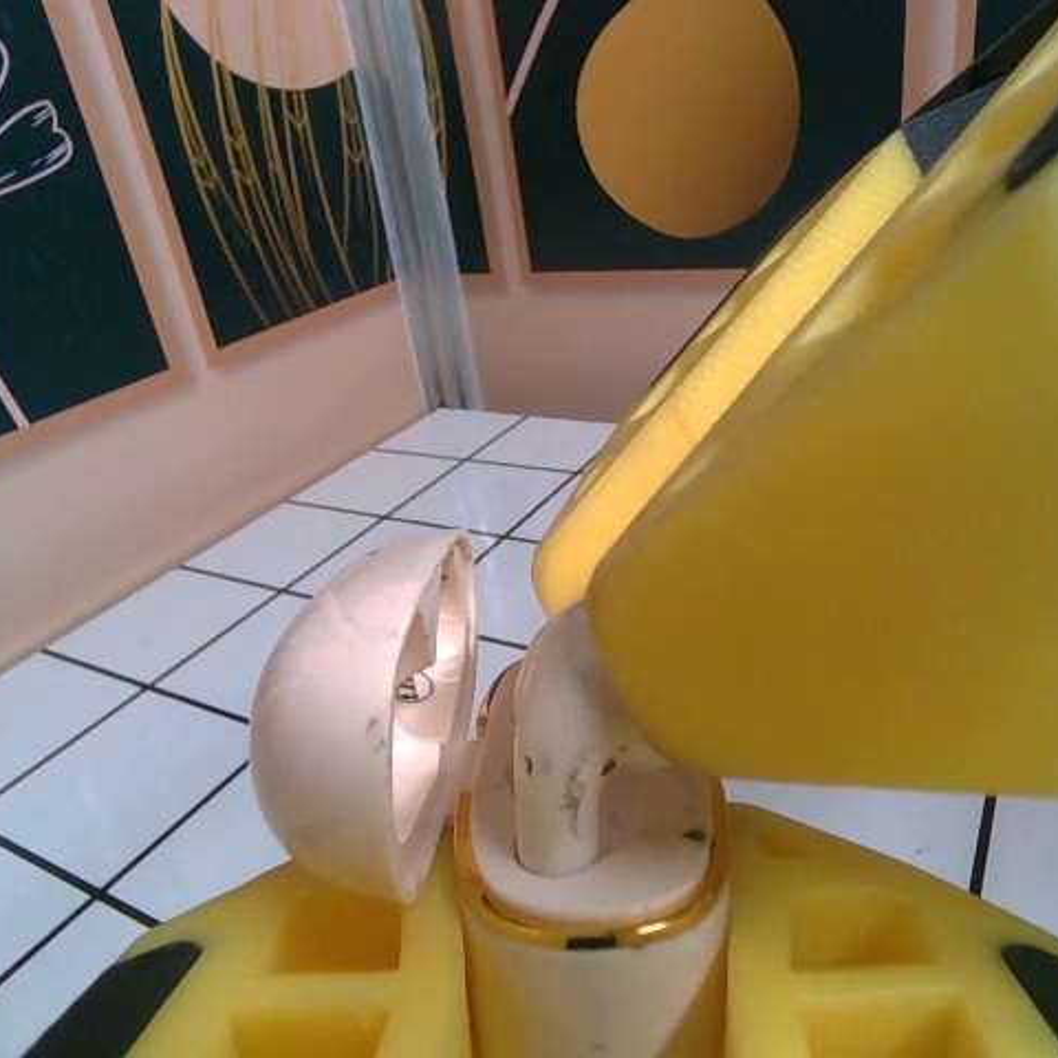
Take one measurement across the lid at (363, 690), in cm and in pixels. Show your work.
Real size ≈ 3.0 cm
Edge pixels: (342, 885), (379, 552)
Size in the image = √((379 − 342)² + (885 − 552)²) = 335 px
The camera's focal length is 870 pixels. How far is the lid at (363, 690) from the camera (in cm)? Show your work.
Depth = focal length × real size / size in the image = 870 × 3.0 / 335 = 7.8 cm
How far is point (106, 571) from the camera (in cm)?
58.3
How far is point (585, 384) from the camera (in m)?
0.790
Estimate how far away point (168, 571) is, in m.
0.605
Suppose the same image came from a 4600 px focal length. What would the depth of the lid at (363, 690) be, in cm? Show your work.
Depth = focal length × real size / size in the image = 4600 × 3.0 / 335 = 41.2 cm
